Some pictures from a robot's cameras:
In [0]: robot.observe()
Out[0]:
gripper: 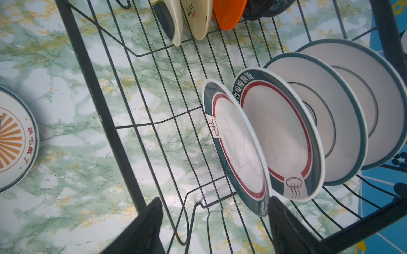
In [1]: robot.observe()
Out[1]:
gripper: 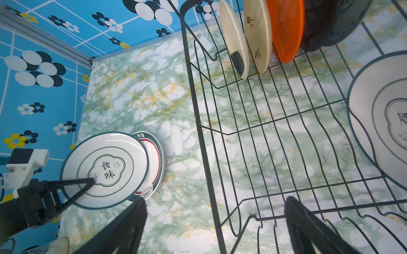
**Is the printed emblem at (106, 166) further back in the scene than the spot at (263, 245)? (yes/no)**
yes

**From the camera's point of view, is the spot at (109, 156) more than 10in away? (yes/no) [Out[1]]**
yes

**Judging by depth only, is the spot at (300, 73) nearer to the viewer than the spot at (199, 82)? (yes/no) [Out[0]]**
yes

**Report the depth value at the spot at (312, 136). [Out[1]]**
11in

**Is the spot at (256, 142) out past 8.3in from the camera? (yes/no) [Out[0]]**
no

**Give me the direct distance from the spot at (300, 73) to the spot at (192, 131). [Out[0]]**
8in

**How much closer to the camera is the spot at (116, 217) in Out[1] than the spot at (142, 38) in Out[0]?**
8in

